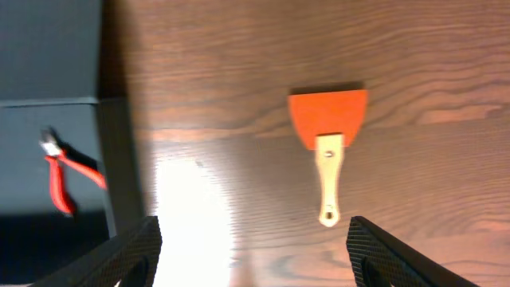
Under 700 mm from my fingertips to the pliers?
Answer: yes
